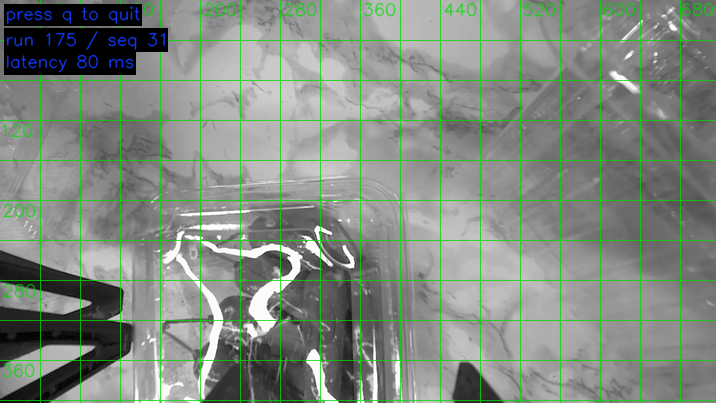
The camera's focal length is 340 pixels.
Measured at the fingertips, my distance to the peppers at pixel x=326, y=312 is eighty millimetres.
